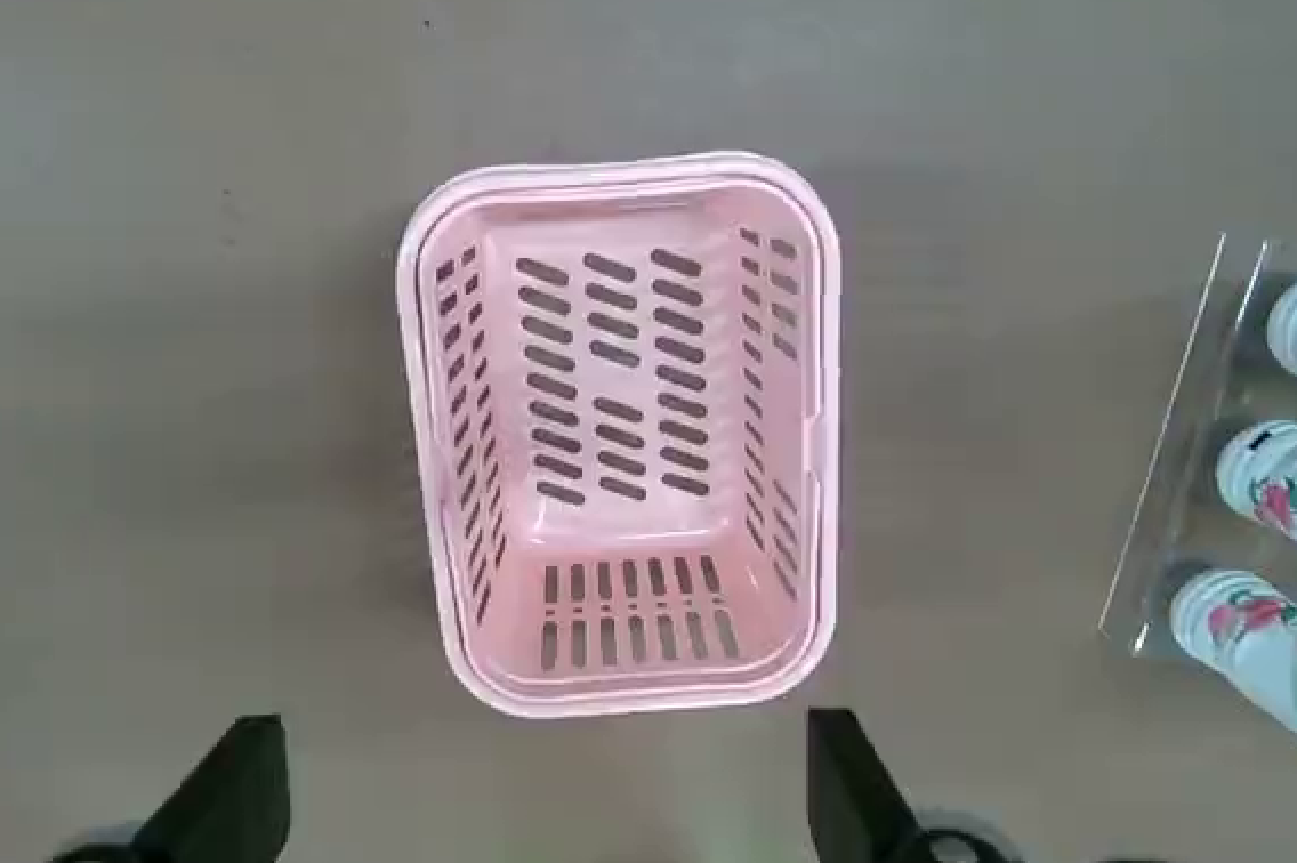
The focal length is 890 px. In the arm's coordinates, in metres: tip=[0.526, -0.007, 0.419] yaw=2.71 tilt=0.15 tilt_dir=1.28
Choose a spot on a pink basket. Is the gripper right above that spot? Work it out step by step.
Pink basket: pixel (624, 325)
Going straight down, the gripper lands at: (577, 321)
Offset right in the picture ~ 0.029 m
Offset up in the picture ~ -0.002 m
Picture right, in the arm's axes = (cos(yaw), sin(yaw)) = (cos(2.71), sin(2.71)) = (-0.908, 0.418)
Picture up, in the arm's axes = (-sin(yaw), cos(yaw)) = (-0.418, -0.908)
Move = offset right * picture right + offset up * picture up = 0.029 * (-0.908, 0.418) + (-0.002) * (-0.418, -0.908) = (-0.025, 0.014) m
New position = tip + move = (0.526, -0.007) + (-0.025, 0.014) = (0.501, 0.007) m
Distance to move = sqrt((-0.025)**2 + 0.014**2) = 0.029 m
Lined up (within 0.02 m)? 0.029 >= 0.02, so no
